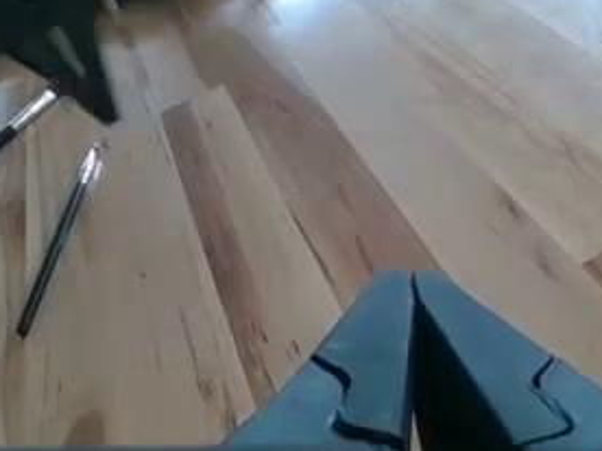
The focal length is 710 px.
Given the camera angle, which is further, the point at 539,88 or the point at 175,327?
the point at 539,88

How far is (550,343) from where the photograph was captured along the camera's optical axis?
0.24 metres

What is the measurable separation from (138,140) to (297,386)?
0.38 m

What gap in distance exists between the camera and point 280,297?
301 millimetres

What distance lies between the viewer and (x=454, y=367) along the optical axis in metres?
0.08

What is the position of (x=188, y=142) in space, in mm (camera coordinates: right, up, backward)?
(-64, 48, -412)

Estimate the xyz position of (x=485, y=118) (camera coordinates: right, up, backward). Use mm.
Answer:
(92, 53, -344)

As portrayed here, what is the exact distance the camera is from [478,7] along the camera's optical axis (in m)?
0.42

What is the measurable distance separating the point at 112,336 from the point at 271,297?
7.2cm

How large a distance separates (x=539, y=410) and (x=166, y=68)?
1.498ft

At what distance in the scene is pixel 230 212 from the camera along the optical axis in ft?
1.16

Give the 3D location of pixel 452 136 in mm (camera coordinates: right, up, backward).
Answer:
(75, 44, -342)

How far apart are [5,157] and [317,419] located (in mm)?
448

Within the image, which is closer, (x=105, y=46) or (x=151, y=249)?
(x=151, y=249)

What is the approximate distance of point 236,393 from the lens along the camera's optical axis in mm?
273

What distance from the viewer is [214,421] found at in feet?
0.87

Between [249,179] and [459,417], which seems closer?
[459,417]

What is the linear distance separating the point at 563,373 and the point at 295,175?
291 mm

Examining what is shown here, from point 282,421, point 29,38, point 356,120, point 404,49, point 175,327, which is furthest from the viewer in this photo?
point 404,49

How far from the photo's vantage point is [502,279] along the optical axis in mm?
270

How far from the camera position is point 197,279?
1.065 ft

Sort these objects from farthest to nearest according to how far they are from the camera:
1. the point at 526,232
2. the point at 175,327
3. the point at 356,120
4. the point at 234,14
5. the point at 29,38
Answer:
the point at 234,14
the point at 356,120
the point at 29,38
the point at 175,327
the point at 526,232
